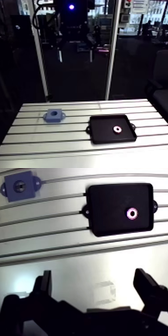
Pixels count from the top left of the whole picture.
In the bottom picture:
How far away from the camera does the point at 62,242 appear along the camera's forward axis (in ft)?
1.682

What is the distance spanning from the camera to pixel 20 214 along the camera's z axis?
45.9 cm

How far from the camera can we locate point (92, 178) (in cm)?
45.2

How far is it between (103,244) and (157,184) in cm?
26.3

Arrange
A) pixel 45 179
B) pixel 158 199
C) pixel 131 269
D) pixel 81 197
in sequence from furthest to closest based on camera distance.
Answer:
pixel 131 269, pixel 158 199, pixel 81 197, pixel 45 179

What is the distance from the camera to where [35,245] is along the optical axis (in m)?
0.502

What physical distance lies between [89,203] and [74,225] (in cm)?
7.8

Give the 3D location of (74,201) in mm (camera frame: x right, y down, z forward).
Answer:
(-24, -143, 469)

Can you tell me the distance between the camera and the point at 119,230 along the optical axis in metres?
0.517

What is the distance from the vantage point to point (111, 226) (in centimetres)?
51.0

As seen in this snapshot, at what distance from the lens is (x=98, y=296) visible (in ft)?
1.962

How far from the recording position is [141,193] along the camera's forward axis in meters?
0.482

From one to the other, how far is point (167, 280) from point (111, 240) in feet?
0.990

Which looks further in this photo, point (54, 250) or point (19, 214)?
point (54, 250)

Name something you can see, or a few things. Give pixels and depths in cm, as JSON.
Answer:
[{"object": "slotted aluminium table", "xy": [53, 253], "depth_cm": 52.1}, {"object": "shallow black tray", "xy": [107, 207], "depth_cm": 48.7}]

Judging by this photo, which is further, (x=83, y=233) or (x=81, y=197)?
(x=83, y=233)

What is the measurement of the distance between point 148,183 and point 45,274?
1.470ft

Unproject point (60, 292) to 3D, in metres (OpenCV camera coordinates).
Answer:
(-0.080, 0.138, 0.570)
